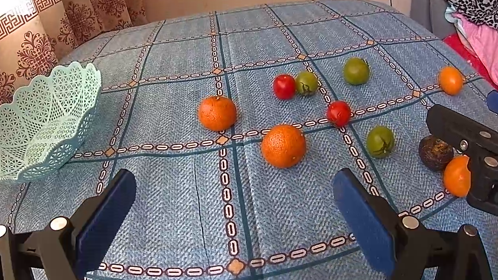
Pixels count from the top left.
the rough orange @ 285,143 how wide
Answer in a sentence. From the image, the width of the rough orange @ 285,143 is estimated at 1.5 in.
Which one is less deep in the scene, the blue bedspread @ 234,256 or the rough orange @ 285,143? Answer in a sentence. Between the blue bedspread and the rough orange @ 285,143, the one closer to the camera is the blue bedspread.
